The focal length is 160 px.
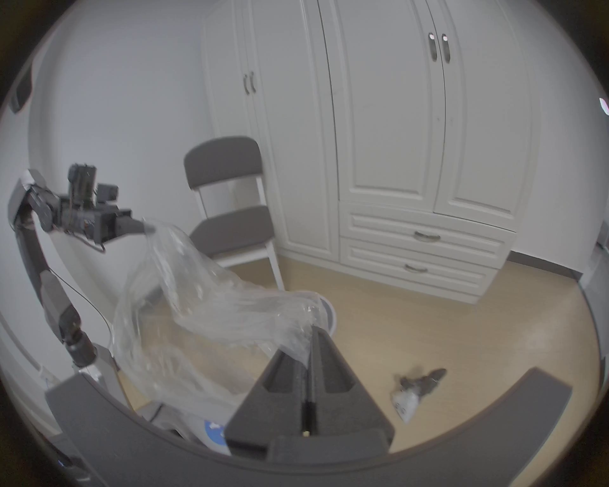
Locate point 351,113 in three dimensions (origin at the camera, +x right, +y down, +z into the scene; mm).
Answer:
(172, -478, 491)

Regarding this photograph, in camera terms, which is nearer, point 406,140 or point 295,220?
point 406,140

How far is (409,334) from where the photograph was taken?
1.907ft

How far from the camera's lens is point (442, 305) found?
65.1 centimetres

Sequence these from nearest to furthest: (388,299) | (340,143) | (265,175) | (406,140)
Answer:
(406,140), (340,143), (388,299), (265,175)

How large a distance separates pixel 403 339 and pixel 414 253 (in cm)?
37.7

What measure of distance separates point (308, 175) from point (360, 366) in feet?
2.73

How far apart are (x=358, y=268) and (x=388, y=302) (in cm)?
24.0

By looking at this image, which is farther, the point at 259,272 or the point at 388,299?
the point at 259,272

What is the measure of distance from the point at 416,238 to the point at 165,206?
1.44 m

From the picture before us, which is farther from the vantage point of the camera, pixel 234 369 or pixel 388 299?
pixel 388 299

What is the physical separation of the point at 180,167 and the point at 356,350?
145.6 centimetres

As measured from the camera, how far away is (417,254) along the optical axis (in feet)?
2.13

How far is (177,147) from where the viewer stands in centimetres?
82.0

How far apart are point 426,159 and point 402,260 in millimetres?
454

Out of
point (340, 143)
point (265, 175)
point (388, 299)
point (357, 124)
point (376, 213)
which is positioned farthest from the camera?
point (265, 175)

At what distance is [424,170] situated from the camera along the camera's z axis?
0.47 meters

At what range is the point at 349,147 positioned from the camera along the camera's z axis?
0.57 metres

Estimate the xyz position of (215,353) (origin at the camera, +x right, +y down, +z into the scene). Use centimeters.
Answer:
(-40.9, 50.2, 61.0)

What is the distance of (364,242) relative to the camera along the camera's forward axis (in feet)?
2.53

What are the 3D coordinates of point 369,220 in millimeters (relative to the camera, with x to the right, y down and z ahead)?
(290, -102, 692)

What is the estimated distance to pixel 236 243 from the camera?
1.743ft

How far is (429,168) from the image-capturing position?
0.46 m
